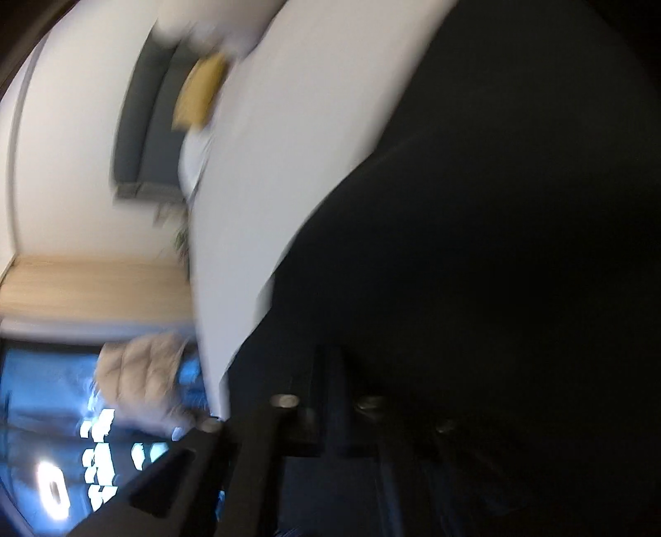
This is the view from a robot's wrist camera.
Find the depth of the grey sofa near column 140, row 124.
Options: 182.9 cm | 98.3 cm
=> 98.3 cm
Determine the additional camera distance of the beige jacket near column 140, row 380 over the pants near column 495, row 206.
Options: 80.7 cm | 48.3 cm
=> 80.7 cm
What's the camera depth reading for pixel column 182, row 162?
Options: 108.8 cm | 190.2 cm
=> 108.8 cm
distance from camera to pixel column 289, row 190?
Options: 20.4 cm | 12.9 cm | 51.4 cm | 32.4 cm
=> 20.4 cm
Am I right that the bed sheet near column 288, row 145 is closer to the camera than pixel column 383, row 207, or not?
Options: Yes | No
=> No
quick q: the yellow cushion near column 201, row 90 farther from cam than pixel column 259, row 426?
Options: No | Yes
=> Yes
